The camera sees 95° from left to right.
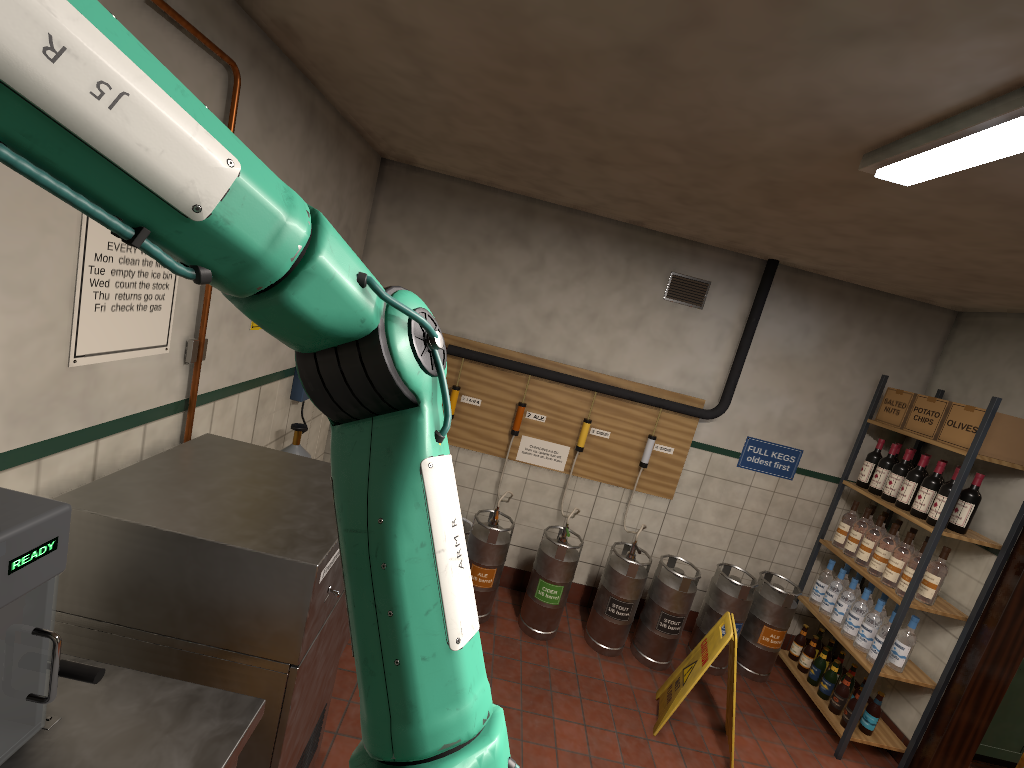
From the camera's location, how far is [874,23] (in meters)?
0.765

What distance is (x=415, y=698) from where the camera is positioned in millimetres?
313

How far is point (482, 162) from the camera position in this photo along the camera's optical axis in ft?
7.140

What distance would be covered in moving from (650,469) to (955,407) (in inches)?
57.73

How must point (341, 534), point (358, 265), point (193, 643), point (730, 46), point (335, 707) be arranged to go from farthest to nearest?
point (335, 707) > point (193, 643) > point (730, 46) > point (341, 534) > point (358, 265)

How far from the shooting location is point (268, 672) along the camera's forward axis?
1.077 m

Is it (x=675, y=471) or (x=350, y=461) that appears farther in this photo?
(x=675, y=471)

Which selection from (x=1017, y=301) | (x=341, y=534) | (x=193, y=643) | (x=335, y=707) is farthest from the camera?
(x=1017, y=301)

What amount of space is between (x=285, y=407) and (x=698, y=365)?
7.357ft

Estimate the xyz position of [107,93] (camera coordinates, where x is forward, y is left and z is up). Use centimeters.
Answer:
(19.1, 16.5, 11.8)

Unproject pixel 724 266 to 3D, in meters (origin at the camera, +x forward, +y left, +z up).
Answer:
(2.675, -1.210, 0.669)

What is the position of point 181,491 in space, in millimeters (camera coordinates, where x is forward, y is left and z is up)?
(1175, 826, -269)

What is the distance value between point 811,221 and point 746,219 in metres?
0.256

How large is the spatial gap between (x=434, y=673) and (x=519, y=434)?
2520 millimetres

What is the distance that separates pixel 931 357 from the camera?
9.030 feet

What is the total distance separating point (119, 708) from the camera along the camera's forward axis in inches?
33.48

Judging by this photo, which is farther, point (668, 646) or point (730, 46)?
point (668, 646)

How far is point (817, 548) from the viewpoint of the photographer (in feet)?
9.239

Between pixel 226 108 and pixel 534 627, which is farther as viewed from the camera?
pixel 534 627

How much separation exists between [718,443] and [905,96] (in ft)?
7.193

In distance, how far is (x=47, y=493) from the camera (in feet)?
3.475

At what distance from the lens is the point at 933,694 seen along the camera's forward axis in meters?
2.290

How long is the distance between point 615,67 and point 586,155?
0.644m
